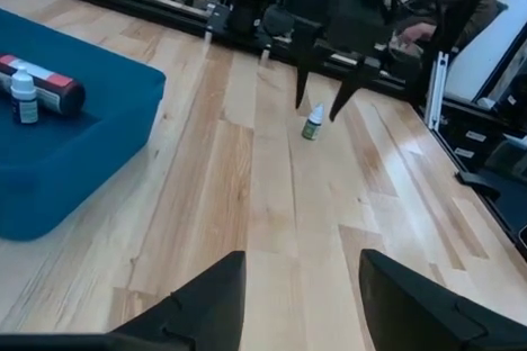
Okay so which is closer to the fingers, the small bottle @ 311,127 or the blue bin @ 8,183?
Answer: the blue bin
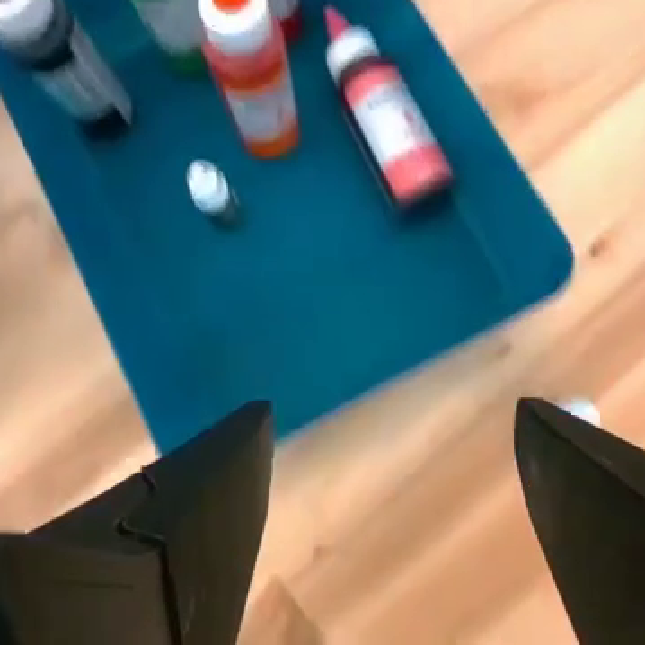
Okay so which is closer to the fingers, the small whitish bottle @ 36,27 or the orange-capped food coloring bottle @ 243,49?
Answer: the orange-capped food coloring bottle
